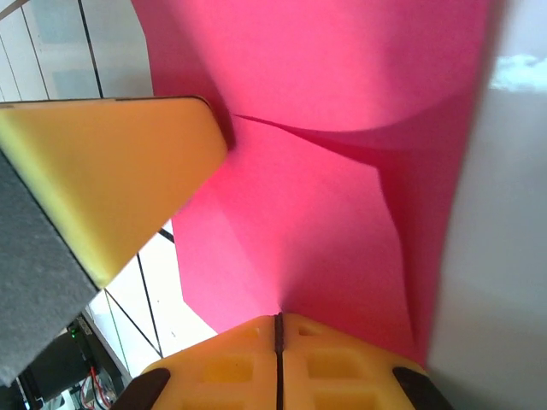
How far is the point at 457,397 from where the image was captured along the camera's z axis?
0.062 meters

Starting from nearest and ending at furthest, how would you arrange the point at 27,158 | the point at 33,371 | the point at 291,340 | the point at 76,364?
the point at 27,158, the point at 291,340, the point at 33,371, the point at 76,364

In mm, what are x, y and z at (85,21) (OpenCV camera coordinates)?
(-74, -74, 132)

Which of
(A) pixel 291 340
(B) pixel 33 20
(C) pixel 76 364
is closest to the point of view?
(A) pixel 291 340

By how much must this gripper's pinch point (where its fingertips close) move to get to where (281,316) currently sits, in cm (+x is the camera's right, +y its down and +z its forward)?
(0.0, -0.7, -0.7)

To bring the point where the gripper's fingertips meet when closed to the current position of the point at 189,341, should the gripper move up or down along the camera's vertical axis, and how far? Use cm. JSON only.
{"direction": "down", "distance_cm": 2.9}

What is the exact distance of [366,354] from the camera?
0.221 feet

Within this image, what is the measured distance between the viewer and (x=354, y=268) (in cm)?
7.1

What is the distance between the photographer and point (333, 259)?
0.074 m

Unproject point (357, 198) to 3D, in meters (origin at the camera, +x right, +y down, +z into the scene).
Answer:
(0.016, -0.002, 0.065)

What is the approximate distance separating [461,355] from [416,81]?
0.047 meters

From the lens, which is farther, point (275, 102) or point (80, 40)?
point (80, 40)

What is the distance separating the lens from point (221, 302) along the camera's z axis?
0.399ft

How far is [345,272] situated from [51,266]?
57mm

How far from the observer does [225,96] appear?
0.084 meters

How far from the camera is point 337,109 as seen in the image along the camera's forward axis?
0.062 metres

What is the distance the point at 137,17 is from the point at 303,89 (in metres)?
0.071

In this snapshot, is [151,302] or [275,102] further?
[151,302]

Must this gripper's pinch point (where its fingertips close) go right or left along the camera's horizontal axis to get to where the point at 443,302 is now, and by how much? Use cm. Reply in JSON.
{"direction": "right", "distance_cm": 2.8}

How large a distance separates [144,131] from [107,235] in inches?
0.83

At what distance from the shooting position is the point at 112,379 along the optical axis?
0.356 m

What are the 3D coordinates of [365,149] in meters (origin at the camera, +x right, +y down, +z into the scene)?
(0.016, -0.011, 0.060)

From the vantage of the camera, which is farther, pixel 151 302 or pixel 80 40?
pixel 151 302

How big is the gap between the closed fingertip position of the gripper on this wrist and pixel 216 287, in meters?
0.036

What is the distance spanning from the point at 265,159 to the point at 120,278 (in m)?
0.184

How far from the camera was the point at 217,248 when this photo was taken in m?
0.111
